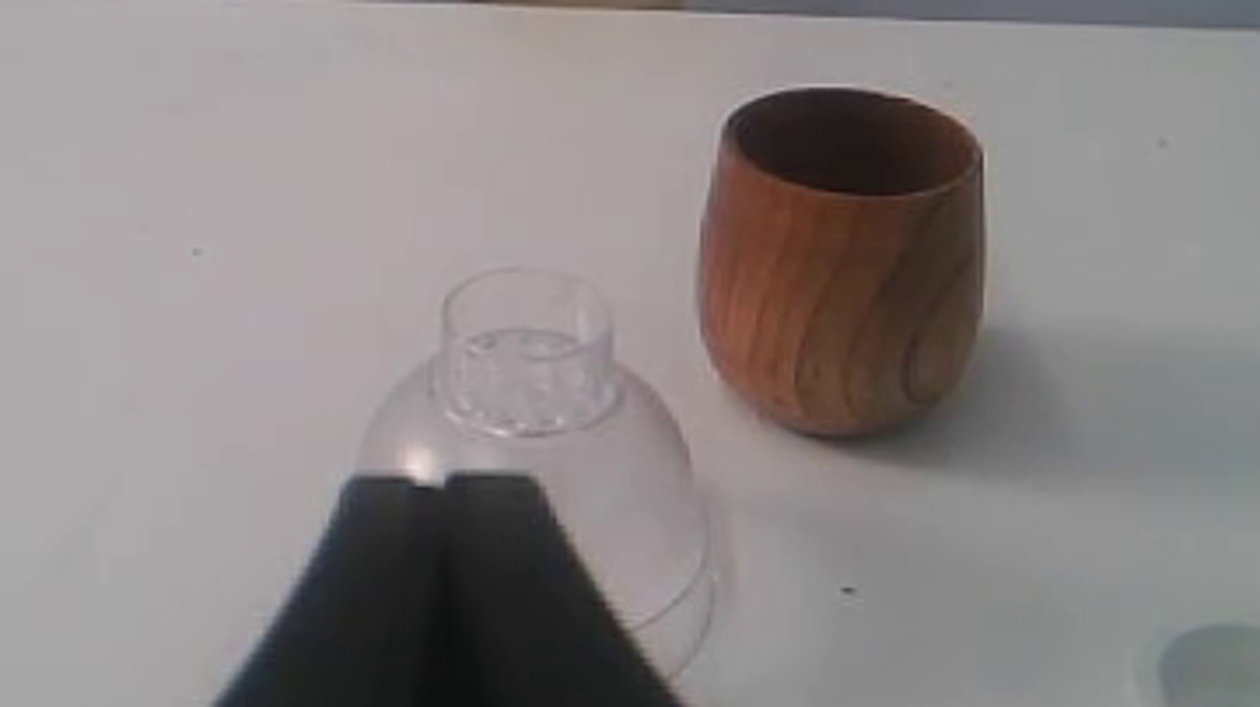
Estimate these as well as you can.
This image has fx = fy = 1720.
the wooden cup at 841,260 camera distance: 43.6 cm
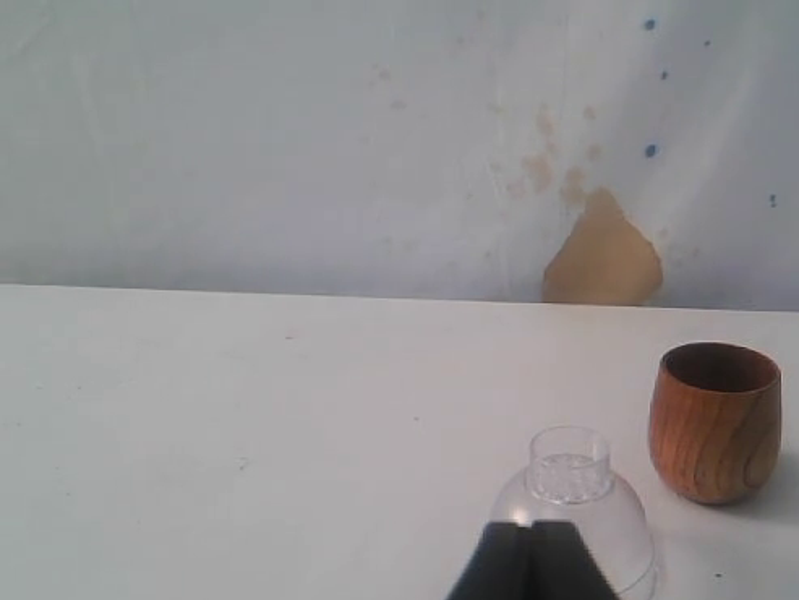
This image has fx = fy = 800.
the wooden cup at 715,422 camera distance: 43.6 cm
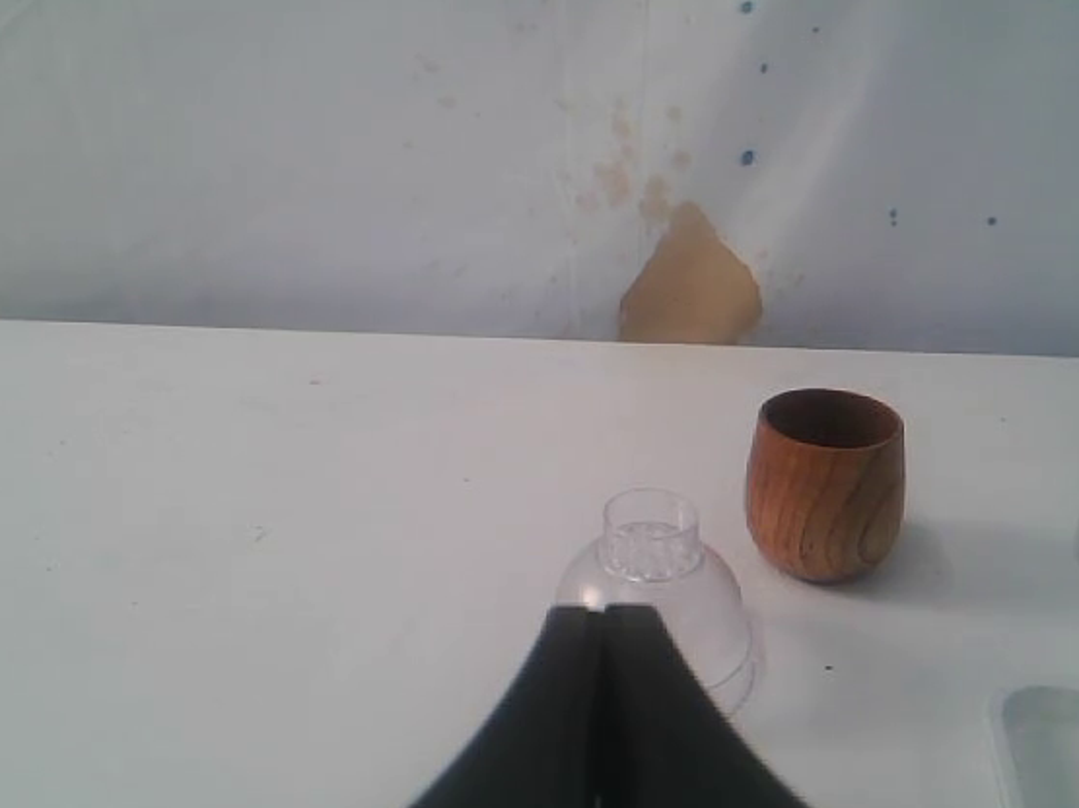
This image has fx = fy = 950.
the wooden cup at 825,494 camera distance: 43.7 cm
